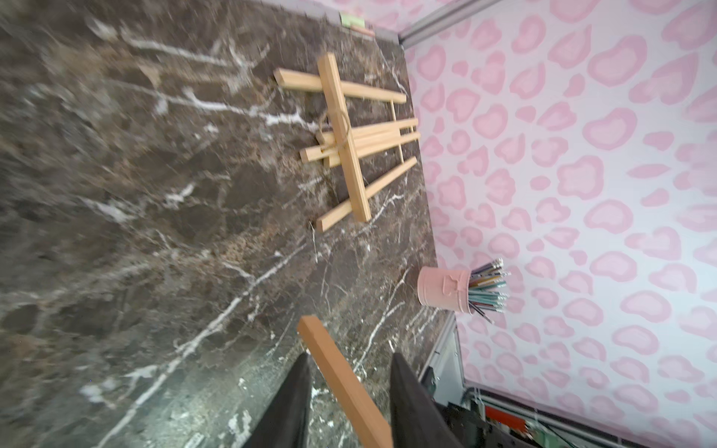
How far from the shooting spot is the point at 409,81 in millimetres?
595

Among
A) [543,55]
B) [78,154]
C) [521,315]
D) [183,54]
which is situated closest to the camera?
[78,154]

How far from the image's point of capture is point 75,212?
0.178 metres

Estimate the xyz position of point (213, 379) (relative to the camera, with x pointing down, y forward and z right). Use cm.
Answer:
(14.4, 24.8, -13.5)

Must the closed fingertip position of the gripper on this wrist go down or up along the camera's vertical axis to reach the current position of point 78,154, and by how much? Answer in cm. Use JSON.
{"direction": "up", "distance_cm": 9.7}

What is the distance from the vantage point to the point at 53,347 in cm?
16.9

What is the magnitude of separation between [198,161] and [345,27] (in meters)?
0.340

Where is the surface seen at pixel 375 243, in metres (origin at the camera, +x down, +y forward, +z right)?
(0.036, 0.471, 0.046)

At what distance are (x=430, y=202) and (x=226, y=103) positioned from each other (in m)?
0.616

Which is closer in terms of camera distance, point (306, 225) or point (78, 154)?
point (78, 154)

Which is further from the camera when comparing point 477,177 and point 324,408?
point 477,177

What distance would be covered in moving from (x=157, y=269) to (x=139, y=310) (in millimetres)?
32

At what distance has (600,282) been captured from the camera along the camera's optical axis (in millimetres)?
594

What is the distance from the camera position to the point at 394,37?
0.560 meters

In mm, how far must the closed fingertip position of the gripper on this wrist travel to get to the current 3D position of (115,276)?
207

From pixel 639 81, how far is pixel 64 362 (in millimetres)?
826

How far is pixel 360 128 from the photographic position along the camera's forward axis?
41.8 centimetres

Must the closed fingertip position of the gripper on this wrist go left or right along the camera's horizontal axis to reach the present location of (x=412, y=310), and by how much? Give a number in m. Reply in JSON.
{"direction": "right", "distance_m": 0.144}

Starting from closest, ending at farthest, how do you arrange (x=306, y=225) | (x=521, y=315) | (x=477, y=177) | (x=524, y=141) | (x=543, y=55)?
1. (x=306, y=225)
2. (x=543, y=55)
3. (x=524, y=141)
4. (x=477, y=177)
5. (x=521, y=315)

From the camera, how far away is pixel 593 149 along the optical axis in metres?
0.510

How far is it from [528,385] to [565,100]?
2.570 ft

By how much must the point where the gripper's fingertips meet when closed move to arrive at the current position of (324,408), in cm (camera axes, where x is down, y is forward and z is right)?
(20.0, 26.8, -3.7)

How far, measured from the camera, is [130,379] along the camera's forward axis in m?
0.199

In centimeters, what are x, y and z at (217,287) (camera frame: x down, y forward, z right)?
(6.0, 25.3, -13.3)

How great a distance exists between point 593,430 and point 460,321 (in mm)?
428

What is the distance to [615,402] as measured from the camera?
67.0 cm

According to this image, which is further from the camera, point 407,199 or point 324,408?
point 407,199
